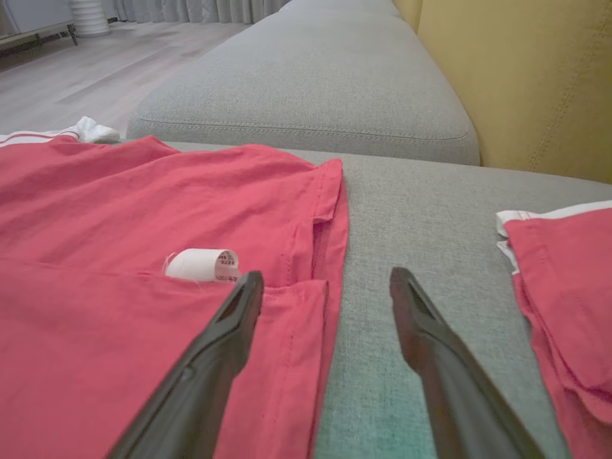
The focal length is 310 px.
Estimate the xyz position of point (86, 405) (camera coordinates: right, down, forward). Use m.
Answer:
(-0.081, 0.065, 0.112)

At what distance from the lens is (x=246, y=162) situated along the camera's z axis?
245 mm

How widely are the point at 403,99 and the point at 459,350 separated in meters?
0.484

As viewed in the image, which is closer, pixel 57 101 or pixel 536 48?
pixel 536 48

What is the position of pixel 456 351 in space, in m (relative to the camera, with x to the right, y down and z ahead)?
(0.035, 0.028, 0.069)

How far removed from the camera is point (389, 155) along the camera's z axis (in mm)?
439

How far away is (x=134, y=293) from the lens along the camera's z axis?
0.477 feet

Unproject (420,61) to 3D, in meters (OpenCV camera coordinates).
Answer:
(0.238, -0.348, 0.664)

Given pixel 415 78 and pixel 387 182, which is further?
pixel 415 78

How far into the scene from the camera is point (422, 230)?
20.1 centimetres

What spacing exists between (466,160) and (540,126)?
0.307 feet

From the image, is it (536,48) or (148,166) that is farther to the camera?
(536,48)

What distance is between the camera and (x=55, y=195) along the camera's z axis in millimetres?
214

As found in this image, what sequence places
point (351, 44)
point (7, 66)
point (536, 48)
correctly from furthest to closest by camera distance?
point (7, 66), point (351, 44), point (536, 48)

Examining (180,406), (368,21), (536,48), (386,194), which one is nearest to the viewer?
(180,406)

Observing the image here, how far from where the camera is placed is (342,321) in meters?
0.145

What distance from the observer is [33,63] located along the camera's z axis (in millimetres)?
2122

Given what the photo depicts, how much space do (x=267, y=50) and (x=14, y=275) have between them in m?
0.635

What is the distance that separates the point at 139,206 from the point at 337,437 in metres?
0.176

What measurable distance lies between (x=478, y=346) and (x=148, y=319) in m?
0.148

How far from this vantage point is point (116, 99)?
154.9 cm

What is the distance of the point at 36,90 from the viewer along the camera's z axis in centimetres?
166.9

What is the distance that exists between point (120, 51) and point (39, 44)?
2.638 ft
